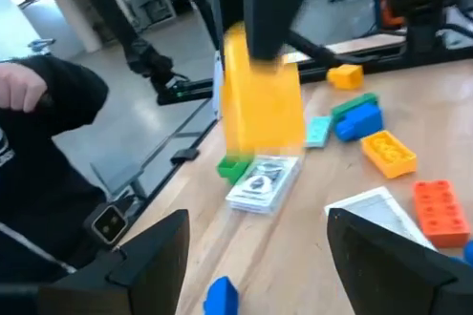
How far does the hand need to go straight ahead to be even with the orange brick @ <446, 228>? approximately 5.0 in
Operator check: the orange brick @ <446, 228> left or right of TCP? right
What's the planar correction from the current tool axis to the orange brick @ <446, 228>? right by 6.8 in and down by 3.3 in
